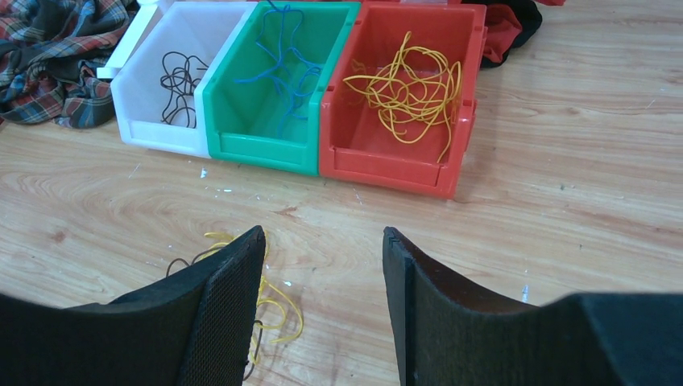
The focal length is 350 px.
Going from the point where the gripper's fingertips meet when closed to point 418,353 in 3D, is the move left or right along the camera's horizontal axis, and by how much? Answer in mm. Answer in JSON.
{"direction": "right", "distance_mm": 26}

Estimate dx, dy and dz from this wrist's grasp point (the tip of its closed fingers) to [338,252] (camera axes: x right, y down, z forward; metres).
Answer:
(0.006, 0.035, 0.160)

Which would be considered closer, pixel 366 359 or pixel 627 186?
pixel 366 359

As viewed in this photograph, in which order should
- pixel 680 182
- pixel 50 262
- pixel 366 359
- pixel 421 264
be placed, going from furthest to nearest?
pixel 50 262
pixel 680 182
pixel 366 359
pixel 421 264

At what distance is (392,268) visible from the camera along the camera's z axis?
12.2 centimetres

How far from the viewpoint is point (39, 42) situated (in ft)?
1.579

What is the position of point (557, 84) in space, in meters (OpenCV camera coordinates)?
(0.226, -0.109, 0.353)

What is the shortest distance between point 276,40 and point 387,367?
0.362 meters

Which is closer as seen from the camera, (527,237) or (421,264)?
(421,264)

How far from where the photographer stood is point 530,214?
294 mm

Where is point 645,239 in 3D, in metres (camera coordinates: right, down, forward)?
(0.239, 0.038, 0.267)

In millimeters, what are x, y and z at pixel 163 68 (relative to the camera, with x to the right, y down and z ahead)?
(-209, -147, 412)

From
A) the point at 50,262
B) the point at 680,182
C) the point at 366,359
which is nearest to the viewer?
the point at 366,359

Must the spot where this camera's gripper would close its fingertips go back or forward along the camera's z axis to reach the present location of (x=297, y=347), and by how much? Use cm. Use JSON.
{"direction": "forward", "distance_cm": 12.7}

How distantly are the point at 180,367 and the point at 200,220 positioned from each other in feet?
1.002

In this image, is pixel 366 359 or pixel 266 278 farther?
pixel 266 278

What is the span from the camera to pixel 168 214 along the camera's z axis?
366 millimetres

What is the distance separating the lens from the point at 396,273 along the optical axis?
11.2 cm

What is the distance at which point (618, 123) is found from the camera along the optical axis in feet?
1.047

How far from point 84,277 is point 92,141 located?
0.632ft

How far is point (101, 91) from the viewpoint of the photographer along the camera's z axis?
0.441 meters

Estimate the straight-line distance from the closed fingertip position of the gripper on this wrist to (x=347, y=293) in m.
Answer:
0.156

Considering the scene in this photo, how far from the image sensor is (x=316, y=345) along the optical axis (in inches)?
10.80

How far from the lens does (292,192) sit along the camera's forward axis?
34.9 cm

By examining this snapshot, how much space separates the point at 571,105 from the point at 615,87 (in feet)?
0.157

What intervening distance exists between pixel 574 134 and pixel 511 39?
0.119 metres

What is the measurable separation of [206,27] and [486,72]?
1.115 feet
